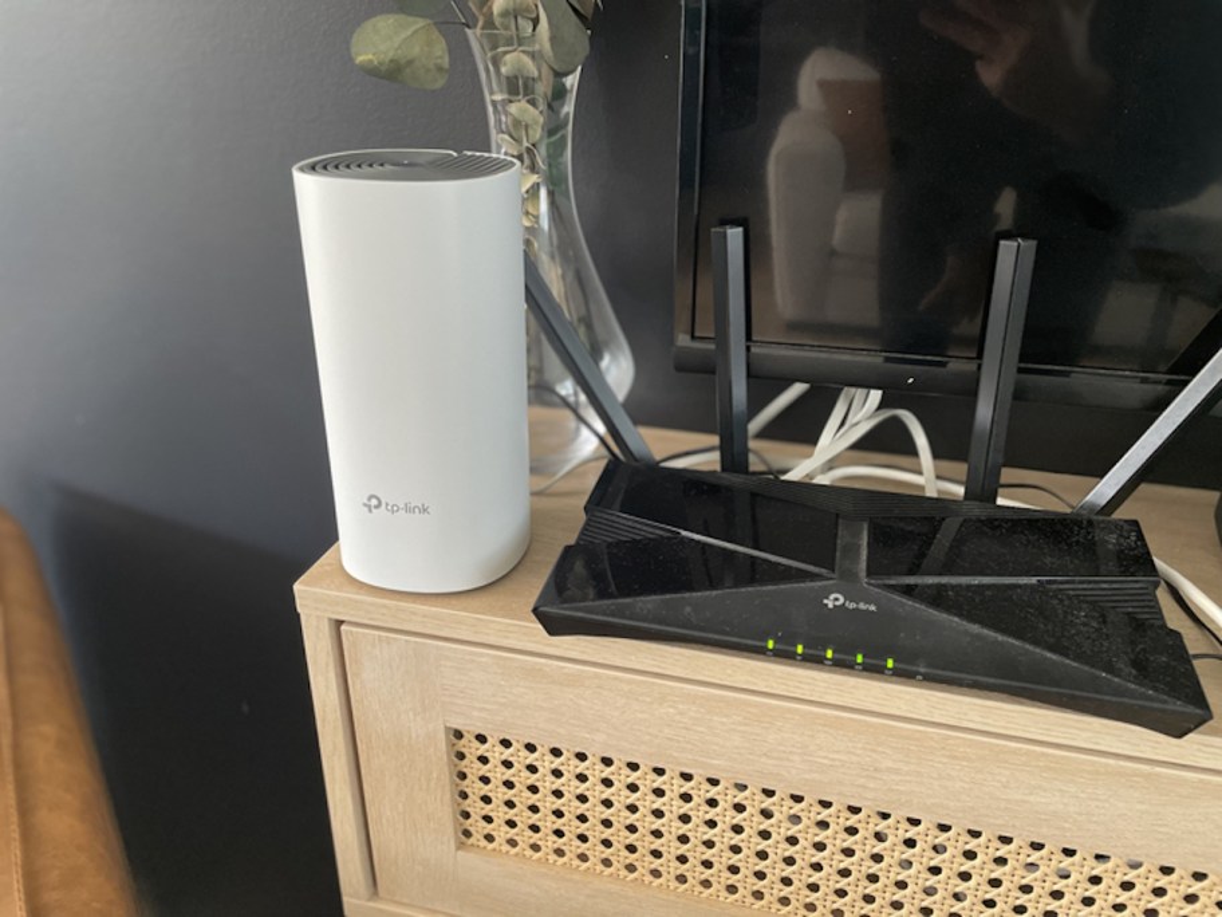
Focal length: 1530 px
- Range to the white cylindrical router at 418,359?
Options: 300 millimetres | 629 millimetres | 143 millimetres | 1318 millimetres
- 629 millimetres
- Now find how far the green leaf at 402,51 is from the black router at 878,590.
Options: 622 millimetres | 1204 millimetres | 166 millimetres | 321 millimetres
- 321 millimetres
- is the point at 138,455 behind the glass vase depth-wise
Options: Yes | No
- Yes
